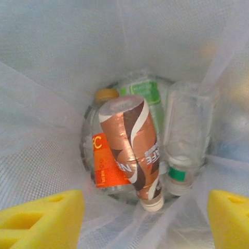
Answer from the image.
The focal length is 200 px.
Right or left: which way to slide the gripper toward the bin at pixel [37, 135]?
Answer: left
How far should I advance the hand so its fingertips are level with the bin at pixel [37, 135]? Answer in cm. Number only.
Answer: 10.5
